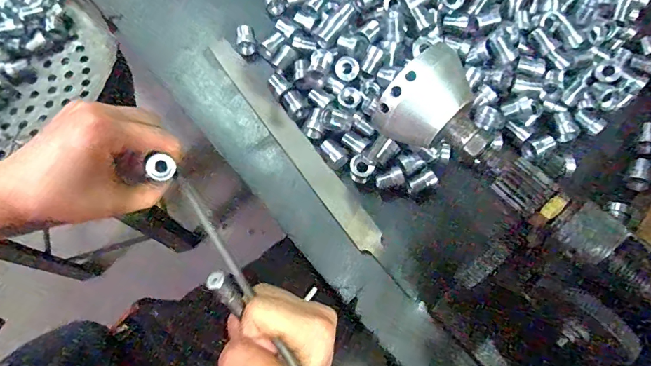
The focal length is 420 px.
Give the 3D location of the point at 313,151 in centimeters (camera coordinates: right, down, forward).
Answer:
(-1.0, -2.8, 37.3)

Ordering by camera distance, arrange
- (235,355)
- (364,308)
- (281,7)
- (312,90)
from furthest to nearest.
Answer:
(281,7) → (312,90) → (364,308) → (235,355)

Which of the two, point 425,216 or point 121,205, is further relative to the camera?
point 425,216

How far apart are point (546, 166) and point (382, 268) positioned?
0.167 m

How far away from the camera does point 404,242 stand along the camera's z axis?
348 millimetres

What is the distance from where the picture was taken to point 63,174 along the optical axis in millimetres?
268

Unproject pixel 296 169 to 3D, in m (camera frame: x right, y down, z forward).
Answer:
(-0.026, -0.012, 0.374)

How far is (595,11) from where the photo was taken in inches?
15.45

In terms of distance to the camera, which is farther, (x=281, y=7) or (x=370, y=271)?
(x=281, y=7)

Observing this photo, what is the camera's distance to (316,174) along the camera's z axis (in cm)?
37.0

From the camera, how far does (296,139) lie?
37.8 centimetres

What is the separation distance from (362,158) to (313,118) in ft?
0.194

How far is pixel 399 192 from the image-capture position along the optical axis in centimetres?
35.5

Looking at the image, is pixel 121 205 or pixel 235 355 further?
pixel 121 205

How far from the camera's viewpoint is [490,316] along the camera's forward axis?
0.323 metres

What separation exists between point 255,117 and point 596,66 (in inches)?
12.46

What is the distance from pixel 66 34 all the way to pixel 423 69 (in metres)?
0.475

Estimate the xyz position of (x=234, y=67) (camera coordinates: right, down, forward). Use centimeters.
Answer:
(-8.8, -11.2, 40.7)

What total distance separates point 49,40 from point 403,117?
0.474 meters

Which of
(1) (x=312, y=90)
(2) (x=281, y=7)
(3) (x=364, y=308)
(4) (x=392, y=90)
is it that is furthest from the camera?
(2) (x=281, y=7)

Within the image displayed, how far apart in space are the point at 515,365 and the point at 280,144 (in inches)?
10.17

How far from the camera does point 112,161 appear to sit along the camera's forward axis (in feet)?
0.924

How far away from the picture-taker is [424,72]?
7.59 inches
